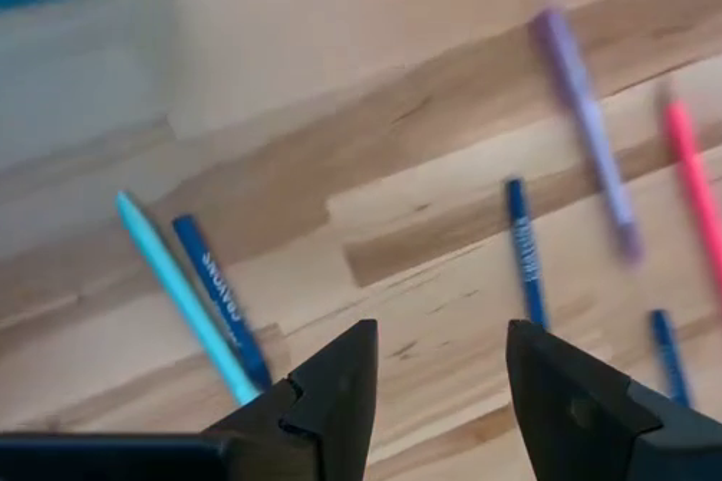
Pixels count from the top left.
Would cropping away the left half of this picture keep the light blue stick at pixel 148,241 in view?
no
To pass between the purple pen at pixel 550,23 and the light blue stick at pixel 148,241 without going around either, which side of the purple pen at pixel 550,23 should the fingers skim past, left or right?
left
